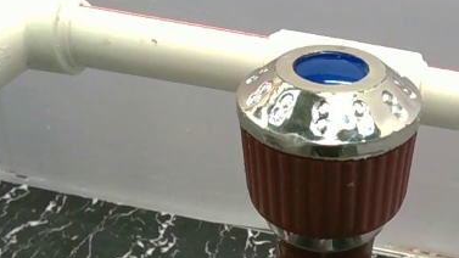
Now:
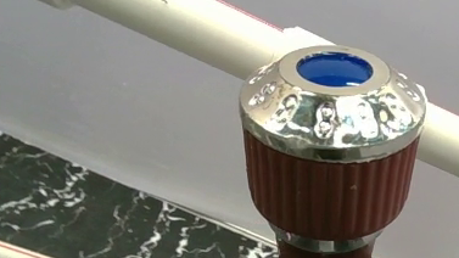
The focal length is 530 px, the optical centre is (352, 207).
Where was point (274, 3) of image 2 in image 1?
[301, 16]
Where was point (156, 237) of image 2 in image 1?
out of view
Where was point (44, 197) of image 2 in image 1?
[142, 248]
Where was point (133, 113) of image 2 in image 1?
[201, 154]
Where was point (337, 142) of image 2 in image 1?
moved
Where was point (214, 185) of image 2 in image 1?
hidden
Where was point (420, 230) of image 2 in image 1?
out of view
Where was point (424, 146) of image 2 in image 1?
[439, 112]
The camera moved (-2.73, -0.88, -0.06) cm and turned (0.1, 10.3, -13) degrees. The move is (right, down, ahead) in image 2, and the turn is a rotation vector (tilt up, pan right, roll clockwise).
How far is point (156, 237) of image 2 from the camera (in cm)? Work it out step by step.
Same point in image 1: out of view, so can't triangulate
Estimated depth ≈ 64.8 cm
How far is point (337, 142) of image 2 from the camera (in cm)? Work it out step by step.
Same point in image 1: it moved, so can't triangulate
Estimated depth ≈ 9.6 cm
